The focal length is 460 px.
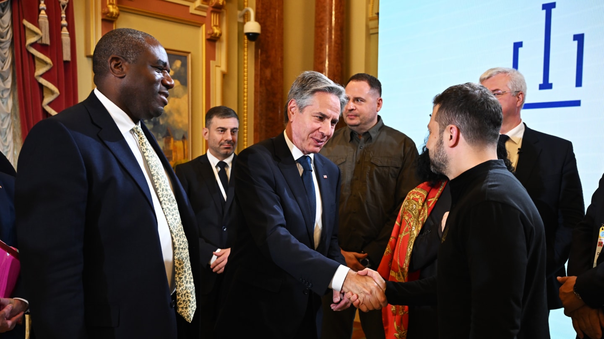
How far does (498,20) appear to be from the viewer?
135 inches

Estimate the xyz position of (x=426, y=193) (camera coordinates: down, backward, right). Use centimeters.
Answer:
(12, -230, 62)

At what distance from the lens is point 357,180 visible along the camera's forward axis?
125 inches

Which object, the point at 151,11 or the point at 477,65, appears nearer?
the point at 477,65

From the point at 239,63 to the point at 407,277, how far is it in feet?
11.3

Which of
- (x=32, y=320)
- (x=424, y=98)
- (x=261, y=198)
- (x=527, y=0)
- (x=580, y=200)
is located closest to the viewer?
(x=32, y=320)

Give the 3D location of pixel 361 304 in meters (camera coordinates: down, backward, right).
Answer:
(0.58, -1.98, 0.25)

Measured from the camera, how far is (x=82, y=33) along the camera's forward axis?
12.9 ft

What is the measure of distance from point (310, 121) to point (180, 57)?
2.93m

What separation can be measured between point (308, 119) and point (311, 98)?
10cm

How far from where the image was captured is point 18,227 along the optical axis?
4.15 feet

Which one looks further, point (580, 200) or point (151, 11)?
point (151, 11)

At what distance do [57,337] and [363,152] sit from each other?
7.52ft

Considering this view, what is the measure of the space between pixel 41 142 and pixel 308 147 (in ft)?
3.55

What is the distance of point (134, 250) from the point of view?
4.52ft

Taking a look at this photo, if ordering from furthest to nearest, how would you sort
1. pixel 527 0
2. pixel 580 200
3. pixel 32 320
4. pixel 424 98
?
pixel 424 98 → pixel 527 0 → pixel 580 200 → pixel 32 320

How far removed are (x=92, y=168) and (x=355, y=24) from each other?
14.0 ft

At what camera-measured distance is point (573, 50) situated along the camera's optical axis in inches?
119

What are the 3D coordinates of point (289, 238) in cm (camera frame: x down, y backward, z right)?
(28, -185, -5)

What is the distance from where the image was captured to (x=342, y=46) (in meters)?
5.02

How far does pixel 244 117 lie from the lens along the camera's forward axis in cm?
503

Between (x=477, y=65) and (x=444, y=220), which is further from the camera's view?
(x=477, y=65)

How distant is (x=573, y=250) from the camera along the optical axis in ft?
7.11
